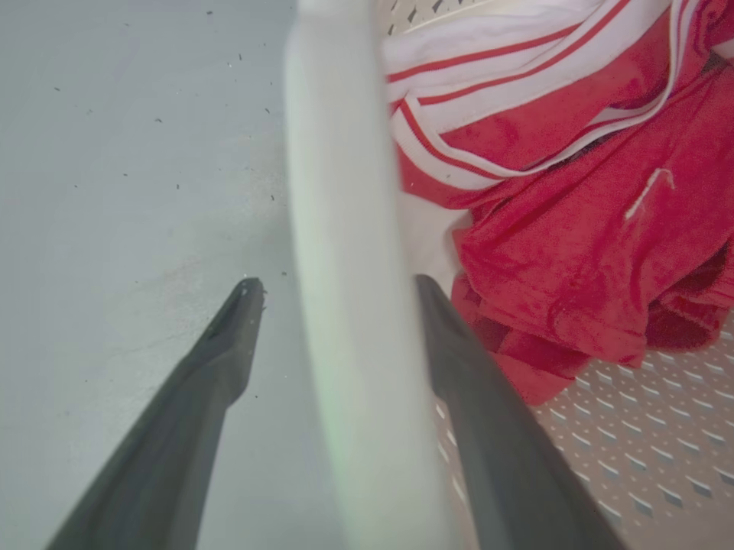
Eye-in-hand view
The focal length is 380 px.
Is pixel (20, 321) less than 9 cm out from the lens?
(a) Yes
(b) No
b
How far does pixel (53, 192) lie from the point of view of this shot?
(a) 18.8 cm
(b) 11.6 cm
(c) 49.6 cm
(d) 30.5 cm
a
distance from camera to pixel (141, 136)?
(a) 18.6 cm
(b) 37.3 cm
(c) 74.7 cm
a
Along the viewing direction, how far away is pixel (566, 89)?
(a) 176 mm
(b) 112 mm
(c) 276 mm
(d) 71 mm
a
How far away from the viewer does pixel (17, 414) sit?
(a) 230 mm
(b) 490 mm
a
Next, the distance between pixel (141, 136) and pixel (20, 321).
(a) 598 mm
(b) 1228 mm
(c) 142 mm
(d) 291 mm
c
